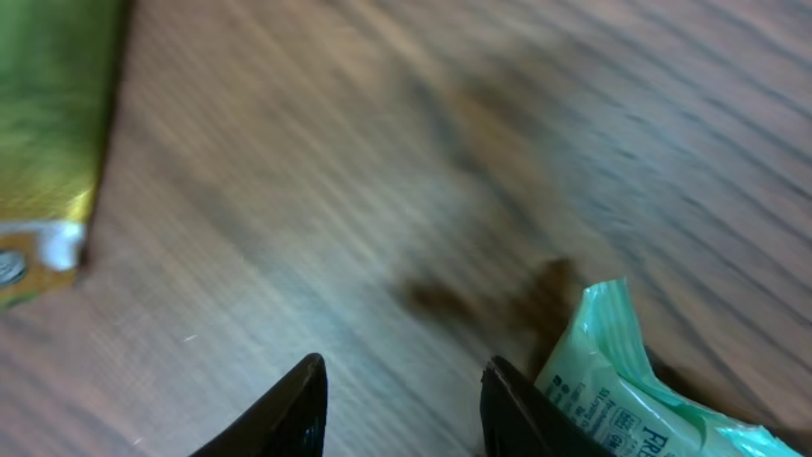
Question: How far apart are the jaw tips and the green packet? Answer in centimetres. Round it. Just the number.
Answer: 5

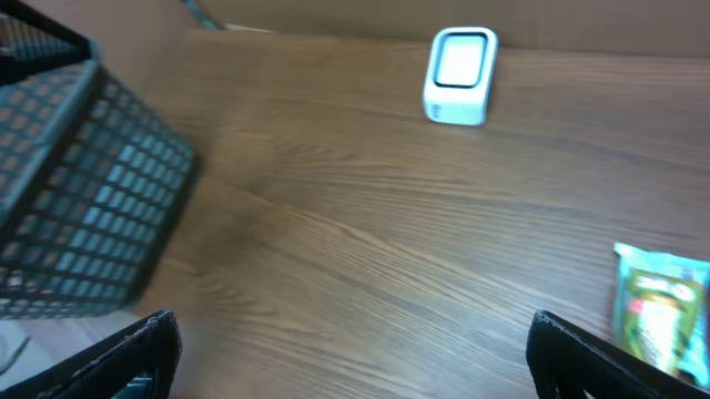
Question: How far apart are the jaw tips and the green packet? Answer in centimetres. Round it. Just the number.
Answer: 40

